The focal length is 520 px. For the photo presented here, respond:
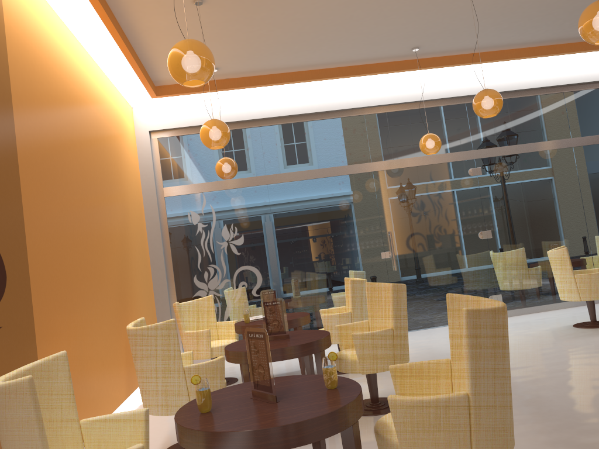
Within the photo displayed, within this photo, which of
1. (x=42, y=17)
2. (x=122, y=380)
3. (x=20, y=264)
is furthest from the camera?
(x=122, y=380)

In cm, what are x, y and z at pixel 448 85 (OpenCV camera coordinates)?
(233, -217, 812)

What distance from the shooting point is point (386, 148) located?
26.4ft

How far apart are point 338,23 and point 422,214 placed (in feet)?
10.7

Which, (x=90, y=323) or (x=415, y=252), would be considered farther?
(x=415, y=252)

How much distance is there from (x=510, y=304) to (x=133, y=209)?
576 cm

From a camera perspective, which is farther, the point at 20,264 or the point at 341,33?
the point at 341,33

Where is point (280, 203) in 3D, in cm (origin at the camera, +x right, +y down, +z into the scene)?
(-29, -31, 785)

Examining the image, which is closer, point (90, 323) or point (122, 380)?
point (90, 323)

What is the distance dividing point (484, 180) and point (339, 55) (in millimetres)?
3024

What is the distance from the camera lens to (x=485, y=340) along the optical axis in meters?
2.13

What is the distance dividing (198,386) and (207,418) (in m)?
0.16

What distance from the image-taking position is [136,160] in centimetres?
748

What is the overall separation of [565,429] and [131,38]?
18.1 ft

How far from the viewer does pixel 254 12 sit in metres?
5.58

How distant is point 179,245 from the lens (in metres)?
7.69

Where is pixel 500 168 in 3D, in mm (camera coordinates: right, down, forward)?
(3161, -888, 8161)

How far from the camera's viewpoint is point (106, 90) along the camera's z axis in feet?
20.7

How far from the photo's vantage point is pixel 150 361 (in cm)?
363

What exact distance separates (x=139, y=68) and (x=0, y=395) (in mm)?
5104

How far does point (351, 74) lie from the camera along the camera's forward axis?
24.8 feet

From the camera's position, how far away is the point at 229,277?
25.3 feet

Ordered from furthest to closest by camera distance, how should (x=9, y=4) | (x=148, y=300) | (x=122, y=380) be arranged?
(x=148, y=300) → (x=122, y=380) → (x=9, y=4)
